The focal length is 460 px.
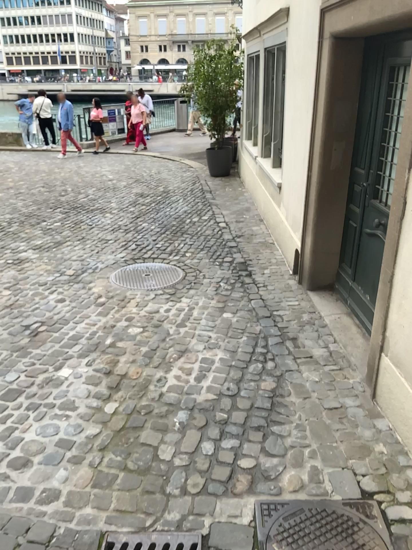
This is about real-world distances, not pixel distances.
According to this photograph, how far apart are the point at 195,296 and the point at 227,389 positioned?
1308 mm

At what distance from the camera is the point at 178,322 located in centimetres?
348

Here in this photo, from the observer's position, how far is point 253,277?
4.30 meters

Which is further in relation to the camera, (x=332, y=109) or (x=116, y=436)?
(x=332, y=109)

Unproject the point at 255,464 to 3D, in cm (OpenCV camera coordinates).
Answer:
(23, 91, 216)

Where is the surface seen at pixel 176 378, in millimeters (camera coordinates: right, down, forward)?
(-178, 664, 2812)

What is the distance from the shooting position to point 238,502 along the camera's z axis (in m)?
1.95

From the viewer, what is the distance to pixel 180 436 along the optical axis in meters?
2.34

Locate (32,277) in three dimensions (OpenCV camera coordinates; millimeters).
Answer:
(-1610, 76, 4297)

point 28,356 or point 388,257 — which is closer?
point 388,257

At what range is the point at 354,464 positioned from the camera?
2.14 meters

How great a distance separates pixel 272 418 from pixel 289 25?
3.68 m

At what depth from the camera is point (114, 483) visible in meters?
2.04

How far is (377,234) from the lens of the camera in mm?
3225

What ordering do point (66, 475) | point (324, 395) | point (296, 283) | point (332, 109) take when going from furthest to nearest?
point (296, 283)
point (332, 109)
point (324, 395)
point (66, 475)

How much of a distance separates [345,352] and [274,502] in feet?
4.60

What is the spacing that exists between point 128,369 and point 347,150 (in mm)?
2349

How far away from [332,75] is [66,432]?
297 centimetres

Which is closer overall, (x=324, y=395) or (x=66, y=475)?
(x=66, y=475)

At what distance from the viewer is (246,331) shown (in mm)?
3383

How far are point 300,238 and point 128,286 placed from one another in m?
1.56

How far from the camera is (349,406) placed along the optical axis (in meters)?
2.56

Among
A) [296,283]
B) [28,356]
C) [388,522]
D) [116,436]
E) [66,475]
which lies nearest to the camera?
[388,522]
